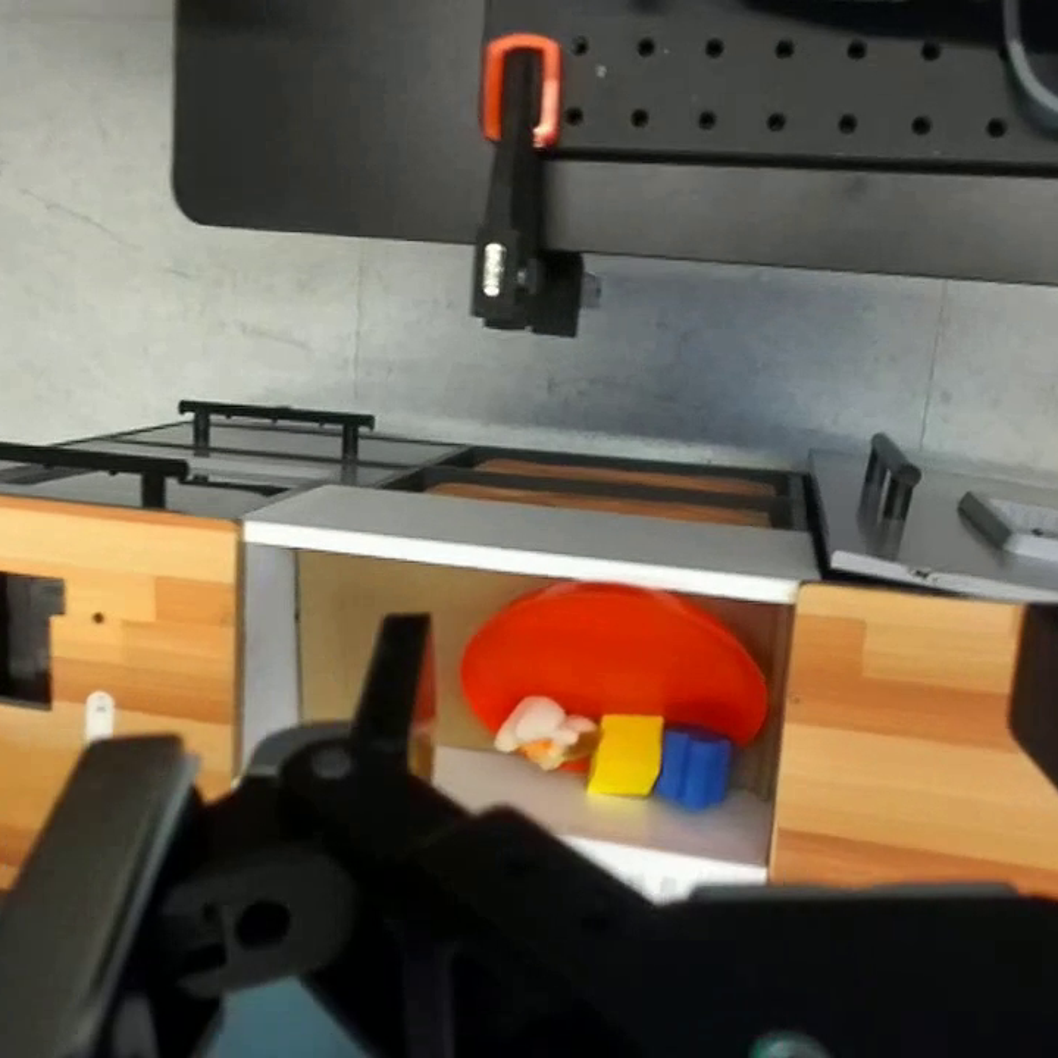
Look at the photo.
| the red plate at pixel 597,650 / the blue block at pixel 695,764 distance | 9.2 centimetres |
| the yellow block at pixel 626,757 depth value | 68.0 centimetres |
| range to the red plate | 65.9 centimetres |
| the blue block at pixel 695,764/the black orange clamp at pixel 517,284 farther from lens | The blue block |
